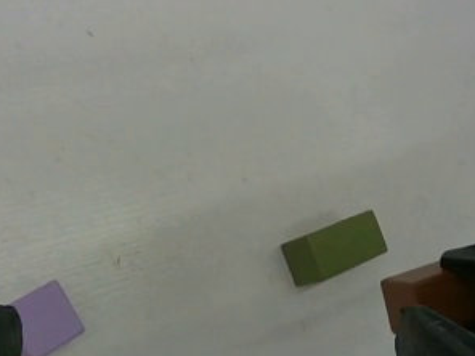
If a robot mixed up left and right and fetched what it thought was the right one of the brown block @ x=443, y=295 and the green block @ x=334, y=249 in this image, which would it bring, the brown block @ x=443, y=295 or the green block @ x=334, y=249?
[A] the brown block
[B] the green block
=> B
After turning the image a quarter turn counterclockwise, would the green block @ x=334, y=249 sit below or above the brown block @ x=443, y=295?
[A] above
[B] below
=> B
